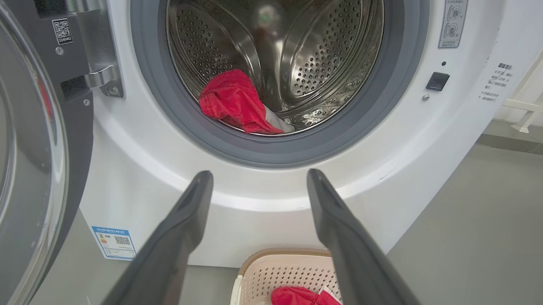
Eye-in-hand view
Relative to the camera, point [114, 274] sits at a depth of 482 mm.
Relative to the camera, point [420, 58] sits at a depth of 292 mm.
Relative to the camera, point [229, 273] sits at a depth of 529 mm.
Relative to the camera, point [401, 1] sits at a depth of 258 mm.
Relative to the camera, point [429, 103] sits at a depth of 325 mm.
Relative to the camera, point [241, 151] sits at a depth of 362 mm.
